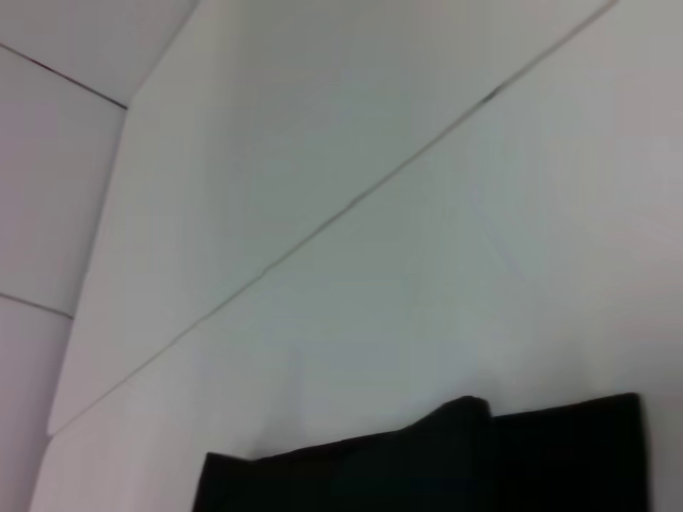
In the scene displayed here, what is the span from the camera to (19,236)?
36.49 inches

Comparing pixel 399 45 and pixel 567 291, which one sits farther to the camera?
pixel 399 45

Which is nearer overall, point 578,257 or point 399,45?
point 578,257

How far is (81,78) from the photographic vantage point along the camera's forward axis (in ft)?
3.527

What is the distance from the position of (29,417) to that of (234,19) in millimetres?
573

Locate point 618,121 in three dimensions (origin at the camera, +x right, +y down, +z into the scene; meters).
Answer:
(0.112, -0.056, 0.269)

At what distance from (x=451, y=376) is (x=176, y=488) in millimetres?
273

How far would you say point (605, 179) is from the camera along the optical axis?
26.4 cm

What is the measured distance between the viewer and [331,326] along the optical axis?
38.6cm

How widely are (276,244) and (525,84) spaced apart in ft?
0.747

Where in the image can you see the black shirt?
[427, 464]

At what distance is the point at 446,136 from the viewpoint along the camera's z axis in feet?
1.186

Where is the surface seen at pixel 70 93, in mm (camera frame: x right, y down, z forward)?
(-453, -269, 1069)

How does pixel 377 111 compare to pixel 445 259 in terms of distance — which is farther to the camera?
pixel 377 111

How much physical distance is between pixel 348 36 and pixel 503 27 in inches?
7.41

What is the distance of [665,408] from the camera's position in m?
0.211

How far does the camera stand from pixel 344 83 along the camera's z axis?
491 mm

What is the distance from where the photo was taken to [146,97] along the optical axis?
105.8 cm
